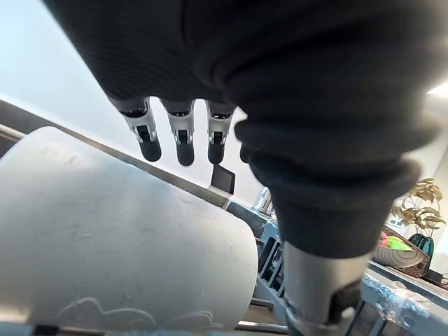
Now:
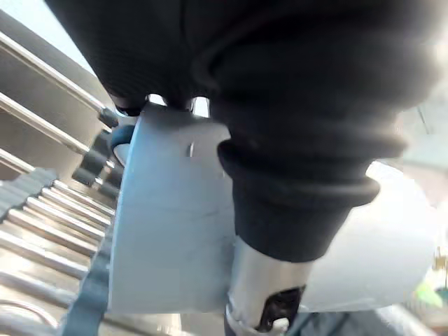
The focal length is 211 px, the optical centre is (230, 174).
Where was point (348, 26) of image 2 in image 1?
on the gripper
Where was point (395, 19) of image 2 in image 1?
on the gripper
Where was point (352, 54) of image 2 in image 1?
on the gripper
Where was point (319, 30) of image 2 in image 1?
on the gripper
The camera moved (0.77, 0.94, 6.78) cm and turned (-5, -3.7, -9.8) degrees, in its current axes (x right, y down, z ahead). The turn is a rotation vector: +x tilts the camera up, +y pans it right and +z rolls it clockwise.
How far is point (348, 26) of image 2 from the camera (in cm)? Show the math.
In image 1: it moves with the camera, so can't triangulate
Depth by eye: about 4.0 cm
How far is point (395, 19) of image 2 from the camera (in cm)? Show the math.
In image 1: it moves with the camera, so can't triangulate
Depth by eye: about 4.0 cm
